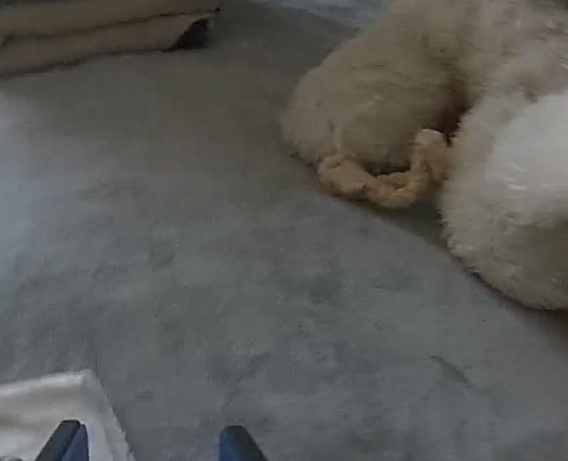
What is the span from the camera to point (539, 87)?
0.240 meters

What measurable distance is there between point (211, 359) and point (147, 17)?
0.999ft

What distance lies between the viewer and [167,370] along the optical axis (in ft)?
0.639

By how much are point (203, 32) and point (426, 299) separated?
0.957 feet

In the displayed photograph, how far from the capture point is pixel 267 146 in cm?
31.2

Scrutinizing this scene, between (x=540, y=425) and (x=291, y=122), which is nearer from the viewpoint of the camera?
(x=540, y=425)

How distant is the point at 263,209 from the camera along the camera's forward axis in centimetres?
26.7

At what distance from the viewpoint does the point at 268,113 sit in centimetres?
34.0

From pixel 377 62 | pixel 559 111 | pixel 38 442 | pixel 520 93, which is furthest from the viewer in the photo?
pixel 377 62

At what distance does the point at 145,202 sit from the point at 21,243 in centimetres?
5.9

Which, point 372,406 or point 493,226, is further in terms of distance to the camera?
point 493,226

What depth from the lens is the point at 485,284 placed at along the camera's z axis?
22.9 cm

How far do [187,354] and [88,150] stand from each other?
0.525 ft

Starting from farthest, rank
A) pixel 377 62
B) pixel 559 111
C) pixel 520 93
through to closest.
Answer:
pixel 377 62 → pixel 520 93 → pixel 559 111

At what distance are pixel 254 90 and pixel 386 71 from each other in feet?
0.326

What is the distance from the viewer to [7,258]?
245mm

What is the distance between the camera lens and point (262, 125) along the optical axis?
0.330 metres

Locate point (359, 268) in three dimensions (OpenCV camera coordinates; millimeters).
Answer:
(29, 14, 235)

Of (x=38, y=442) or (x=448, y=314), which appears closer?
(x=38, y=442)

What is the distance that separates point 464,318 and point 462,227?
0.037m

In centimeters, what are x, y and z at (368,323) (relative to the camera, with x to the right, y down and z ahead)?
(2.9, 3.1, 21.2)

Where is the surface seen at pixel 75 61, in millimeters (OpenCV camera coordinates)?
(-148, -127, 427)

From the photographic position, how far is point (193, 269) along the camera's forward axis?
0.236 metres
